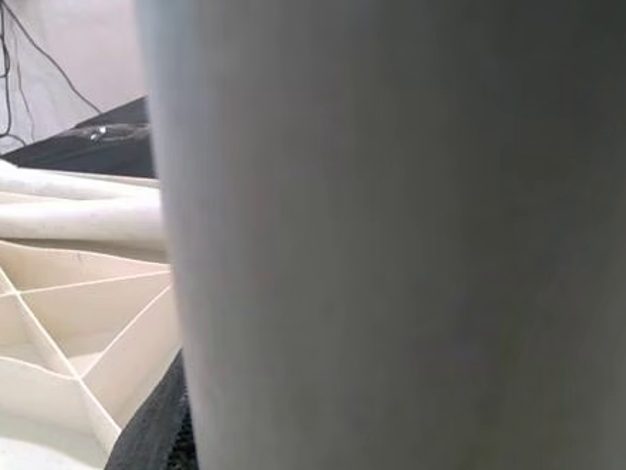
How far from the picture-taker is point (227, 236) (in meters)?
0.054

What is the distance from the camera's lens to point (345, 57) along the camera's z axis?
45 mm

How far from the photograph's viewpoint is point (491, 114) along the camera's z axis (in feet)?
0.146

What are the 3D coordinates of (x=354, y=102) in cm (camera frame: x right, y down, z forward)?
(0.3, -1.0, 4.6)

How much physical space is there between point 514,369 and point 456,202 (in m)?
0.017

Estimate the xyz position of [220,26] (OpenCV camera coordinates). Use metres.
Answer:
(-0.008, -0.017, 0.047)

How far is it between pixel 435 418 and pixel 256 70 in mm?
36

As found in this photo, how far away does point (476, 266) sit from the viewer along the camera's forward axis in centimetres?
4.9

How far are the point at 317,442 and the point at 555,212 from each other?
0.105 ft

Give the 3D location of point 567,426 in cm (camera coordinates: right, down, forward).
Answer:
(2.4, 1.8, 5.4)

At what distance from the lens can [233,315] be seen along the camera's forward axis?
0.057m

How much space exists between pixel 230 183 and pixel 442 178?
0.019 m

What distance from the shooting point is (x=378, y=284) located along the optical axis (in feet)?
0.166

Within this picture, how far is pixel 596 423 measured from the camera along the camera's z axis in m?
0.055

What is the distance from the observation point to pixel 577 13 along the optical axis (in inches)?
1.64

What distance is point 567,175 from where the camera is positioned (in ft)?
0.150
